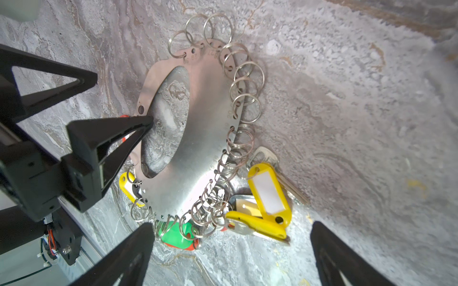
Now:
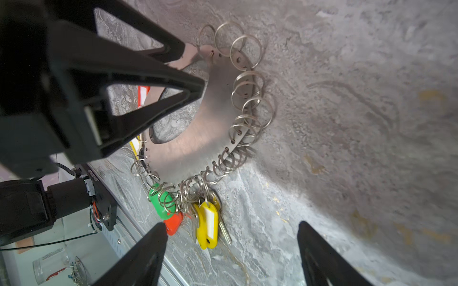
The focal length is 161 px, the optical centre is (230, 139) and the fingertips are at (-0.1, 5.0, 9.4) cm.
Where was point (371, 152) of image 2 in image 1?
[366, 221]
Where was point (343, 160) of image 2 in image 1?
[342, 224]
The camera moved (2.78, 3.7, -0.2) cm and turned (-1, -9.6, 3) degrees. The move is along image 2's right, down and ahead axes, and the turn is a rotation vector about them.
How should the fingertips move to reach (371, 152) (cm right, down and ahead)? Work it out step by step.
Same point in image 1: (366, 221)
Lens distortion: small
Corrected for the turn = (366, 221) rotated by (1, 9.6, -3) degrees = (424, 223)
Parallax in y = 223 - 152 = 71 px
Pixels from centre = 223 - 139 = 84 px
Depth = (focal length × move down - pixels from centre × move ahead) / parallax = (161 × 3.7 - 84 × (-0.2)) / 71 = (595.7 - (-16.8)) / 71 = 612.5 / 71 = 8.6 cm
Right of the camera = (x - centre x) × depth / focal length = (371 - 230) × 8.6 / 161 = 7.5 cm
Down from the camera = (y - centre y) × depth / focal length = (152 - 139) × 8.6 / 161 = 0.7 cm
From the fingertips = (right, down, depth) - fingertips = (7.5, 0.7, 8.6) - (-0.1, 5.0, 9.4) = (7.6, -4.3, -0.8) cm
Between the fingers? no
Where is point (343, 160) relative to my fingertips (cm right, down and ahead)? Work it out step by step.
Same point in image 1: (342, 224)
Lens distortion: small
Corrected for the turn = (342, 224) rotated by (1, 9.6, -3) degrees = (392, 225)
Parallax in y = 225 - 160 = 65 px
Pixels from centre = 225 - 139 = 86 px
Depth = (focal length × move down - pixels from centre × move ahead) / parallax = (161 × 3.7 - 86 × (-0.2)) / 65 = (595.7 - (-17.2)) / 65 = 612.9 / 65 = 9.4 cm
Right of the camera = (x - centre x) × depth / focal length = (343 - 230) × 9.4 / 161 = 6.6 cm
Down from the camera = (y - centre y) × depth / focal length = (160 - 139) × 9.4 / 161 = 1.2 cm
From the fingertips = (right, down, depth) - fingertips = (6.6, 1.2, 9.4) - (-0.1, 5.0, 9.4) = (6.7, -3.8, 0.0) cm
Between the fingers? no
